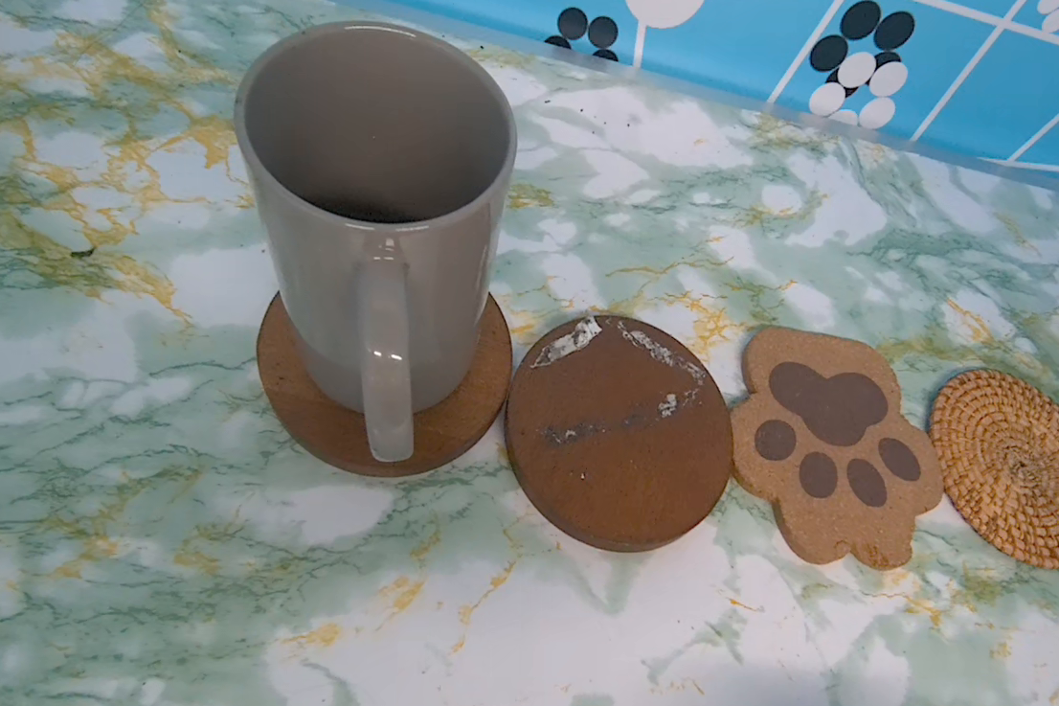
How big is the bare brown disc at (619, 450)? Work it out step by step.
True span ≈ 11.1 cm
Opposite edges: (619, 315), (619, 552)
Apparent span = 552 - 315 = 237 px
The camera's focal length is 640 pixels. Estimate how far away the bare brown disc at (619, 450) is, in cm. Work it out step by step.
Depth = focal length × true span / apparent span = 640 × 11.1 / 237 = 30.0 cm
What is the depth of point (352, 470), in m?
0.27
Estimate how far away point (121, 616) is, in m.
0.23
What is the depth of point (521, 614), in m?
0.26
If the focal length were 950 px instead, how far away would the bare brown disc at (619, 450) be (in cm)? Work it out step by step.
Depth = focal length × true span / apparent span = 950 × 11.1 / 237 = 44.5 cm
